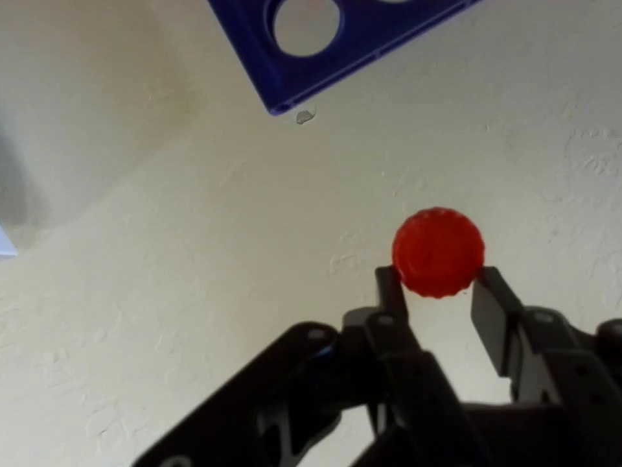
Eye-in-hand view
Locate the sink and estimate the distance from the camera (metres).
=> not in this picture
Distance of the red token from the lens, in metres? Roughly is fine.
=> 0.16
